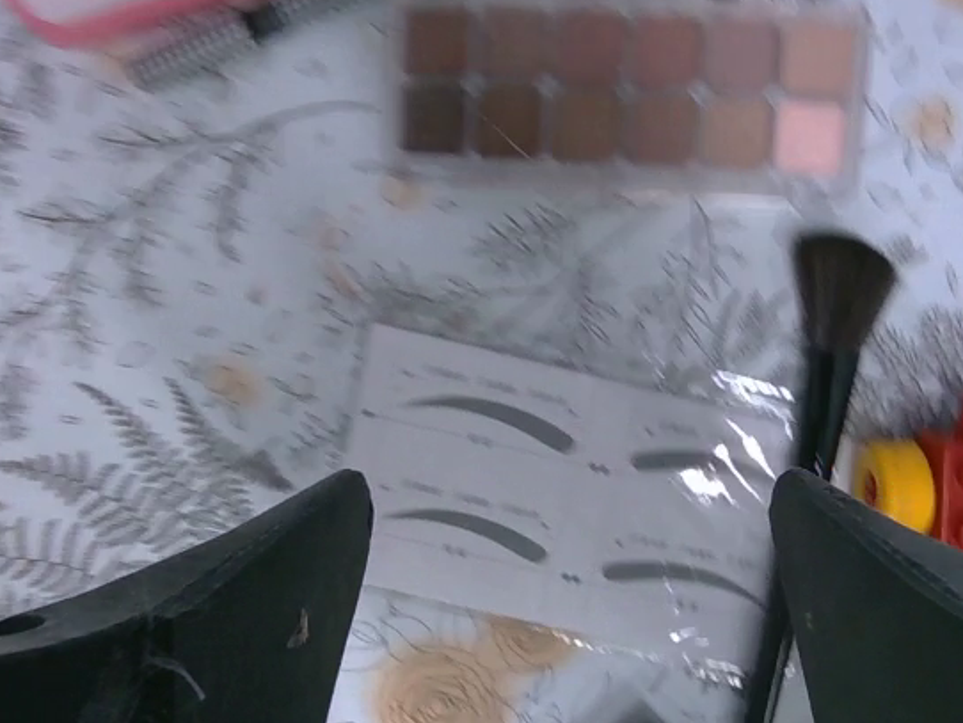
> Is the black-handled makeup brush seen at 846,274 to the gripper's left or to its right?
Hmm, right.
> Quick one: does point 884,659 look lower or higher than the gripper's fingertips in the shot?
In the shot, point 884,659 appears lower than the gripper's fingertips.
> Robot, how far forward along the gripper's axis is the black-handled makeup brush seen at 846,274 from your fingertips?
3.3 in or so.
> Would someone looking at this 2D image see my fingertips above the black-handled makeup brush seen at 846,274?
No.
